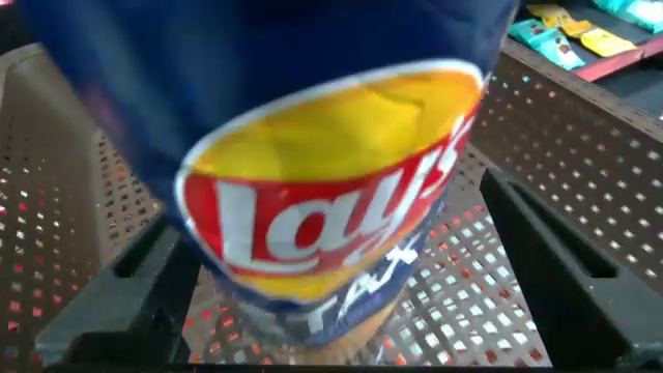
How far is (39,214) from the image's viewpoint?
206 mm

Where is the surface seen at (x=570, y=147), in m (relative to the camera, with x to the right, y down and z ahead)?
(0.162, -0.026, 0.221)

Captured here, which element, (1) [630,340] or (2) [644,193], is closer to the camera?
(1) [630,340]

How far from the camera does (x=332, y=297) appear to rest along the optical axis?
7.8 centimetres

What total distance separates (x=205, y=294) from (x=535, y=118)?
25.2cm

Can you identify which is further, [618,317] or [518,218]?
[518,218]

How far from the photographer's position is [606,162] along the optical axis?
207 millimetres

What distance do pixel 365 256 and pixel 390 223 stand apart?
10 mm

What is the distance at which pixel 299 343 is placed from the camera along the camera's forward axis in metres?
0.09

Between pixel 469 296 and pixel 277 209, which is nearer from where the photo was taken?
pixel 277 209

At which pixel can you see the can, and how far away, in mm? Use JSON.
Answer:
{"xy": [332, 123], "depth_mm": 44}

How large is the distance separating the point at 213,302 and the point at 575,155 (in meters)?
0.25

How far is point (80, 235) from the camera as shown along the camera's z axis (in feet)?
0.76

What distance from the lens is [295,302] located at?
0.248 feet

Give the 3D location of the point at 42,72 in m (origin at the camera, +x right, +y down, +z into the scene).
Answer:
(-0.225, -0.093, 0.273)

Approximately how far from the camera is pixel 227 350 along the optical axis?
196 millimetres

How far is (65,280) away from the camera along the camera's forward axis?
19.8 cm
